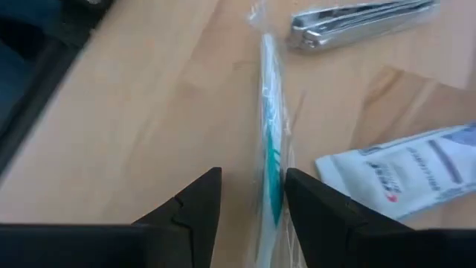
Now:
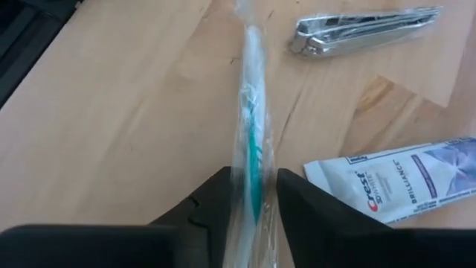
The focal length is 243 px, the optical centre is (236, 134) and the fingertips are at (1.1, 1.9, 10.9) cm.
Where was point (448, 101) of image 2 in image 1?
[465, 83]
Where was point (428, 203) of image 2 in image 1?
[453, 190]
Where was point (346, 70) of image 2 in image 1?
[349, 62]
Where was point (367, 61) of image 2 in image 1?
[371, 51]
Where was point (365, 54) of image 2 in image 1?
[368, 44]
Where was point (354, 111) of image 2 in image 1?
[363, 102]
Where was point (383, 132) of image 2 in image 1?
[396, 121]
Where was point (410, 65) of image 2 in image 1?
[419, 51]
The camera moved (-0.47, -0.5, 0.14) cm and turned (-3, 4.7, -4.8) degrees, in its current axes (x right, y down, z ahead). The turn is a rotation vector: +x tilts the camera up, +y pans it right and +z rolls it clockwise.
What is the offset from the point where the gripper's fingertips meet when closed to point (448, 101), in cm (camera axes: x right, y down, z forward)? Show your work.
Same point in image 1: (465, 83)
Lens distortion: small, but the point shifts too little to triangulate reliably
Depth by eye ≈ 11.6 cm
Right of the camera ≈ 10.3 cm
Down from the camera ≈ -1.6 cm
Offset = (right, down, depth) − fingertips = (10.3, -1.6, 11.6) − (1.1, 1.9, 10.9) = (9.2, -3.5, 0.7) cm
Between the fingers? no
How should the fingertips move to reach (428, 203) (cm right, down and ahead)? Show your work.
Same point in image 1: (453, 190)
Lens distortion: small
Without the rotation = (453, 190) rotated by (3, -4.7, 4.8) degrees = (413, 189)
Disparity in x = 413 − 428 = -15 px
Pixels from centre = 413 − 236 = 177 px
Depth = (focal length × move right − pixels from centre × move ahead) ÷ disparity = (243 × (-0.47) − 177 × 0.14) ÷ (-15) = (-114.21 − 24.78) ÷ (-15) = -138.99 ÷ (-15) = 9.3 cm
Right of the camera = (x − centre x) × depth ÷ focal length = (428 − 236) × 9.3 ÷ 243 = 7.3 cm
Down from the camera = (y − centre y) × depth ÷ focal length = (203 − 134) × 9.3 ÷ 243 = 2.6 cm
Offset = (right, down, depth) − fingertips = (7.3, 2.6, 9.3) − (1.1, 1.9, 10.9) = (6.2, 0.7, -1.6) cm
Between the fingers? no
